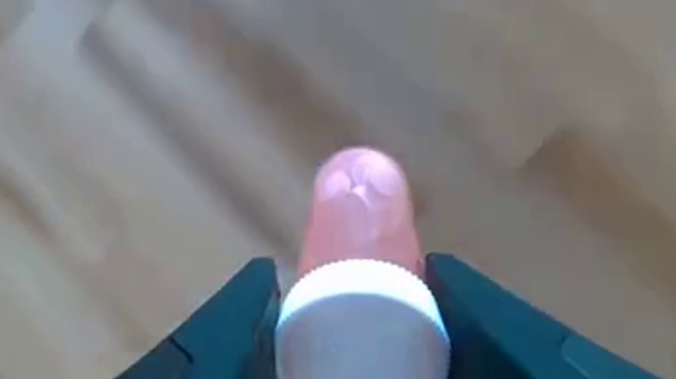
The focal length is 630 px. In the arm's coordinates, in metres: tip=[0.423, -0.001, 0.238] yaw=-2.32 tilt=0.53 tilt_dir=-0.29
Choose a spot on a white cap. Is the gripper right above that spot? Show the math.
White cap: pixel (363, 347)
Going straight down, the gripper lands at: (355, 280)
Offset right in the image ≈ 0.005 m
Offset up in the image ≈ -0.008 m
Image right, in the arm's axes = (cos(yaw), sin(yaw)) = (cos(-2.32), sin(-2.32)) = (-0.681, -0.732)
Image up, in the arm's axes = (-sin(yaw), cos(yaw)) = (0.732, -0.681)
Move = offset right * image right + offset up * image up = 0.005 * (-0.681, -0.732) + (-0.008) * (0.732, -0.681) = (-0.009, 0.002) m
New position = tip + move = (0.423, -0.001) + (-0.009, 0.002) = (0.414, 0.001) m
Distance to move = sqrt((-0.009)^2 + 0.002^2) = 0.009 m
Lined up (within 0.02 m)? 0.009 < 0.02, so yes
